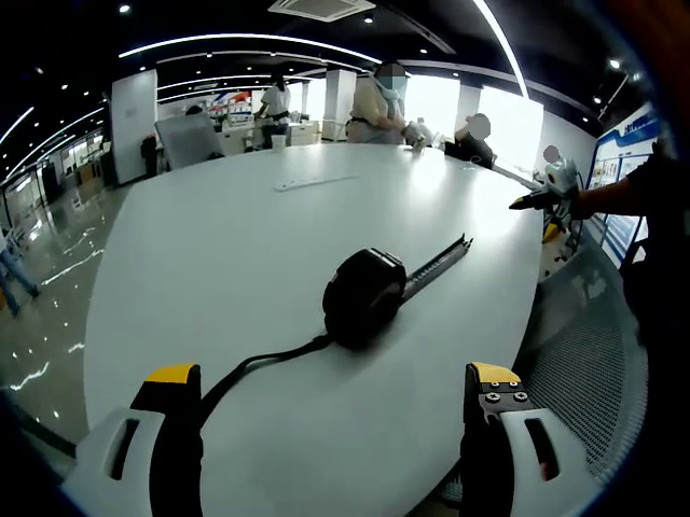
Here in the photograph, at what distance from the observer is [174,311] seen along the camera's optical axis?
224 millimetres

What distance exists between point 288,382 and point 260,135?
9.716ft

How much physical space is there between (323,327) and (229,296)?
12.6cm

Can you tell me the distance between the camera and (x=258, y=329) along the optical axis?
22.9 centimetres

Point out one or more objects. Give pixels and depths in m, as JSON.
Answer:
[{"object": "tape measure", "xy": [366, 296], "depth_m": 0.186}]

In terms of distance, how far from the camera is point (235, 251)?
0.334m

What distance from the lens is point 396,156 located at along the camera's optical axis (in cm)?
110.5

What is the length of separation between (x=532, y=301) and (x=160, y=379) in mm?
481

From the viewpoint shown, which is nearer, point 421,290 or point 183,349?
point 183,349

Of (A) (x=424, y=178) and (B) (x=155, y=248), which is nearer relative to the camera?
(B) (x=155, y=248)

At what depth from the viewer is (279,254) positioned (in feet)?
1.107

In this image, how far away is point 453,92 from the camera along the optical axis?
3635 millimetres

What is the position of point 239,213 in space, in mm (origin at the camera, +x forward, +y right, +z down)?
(436, -210, -104)

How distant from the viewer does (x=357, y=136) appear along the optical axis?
147.4cm

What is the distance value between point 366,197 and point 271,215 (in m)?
0.249

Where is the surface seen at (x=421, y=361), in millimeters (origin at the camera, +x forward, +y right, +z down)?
(217, 85, 104)

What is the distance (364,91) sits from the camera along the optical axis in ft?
4.312
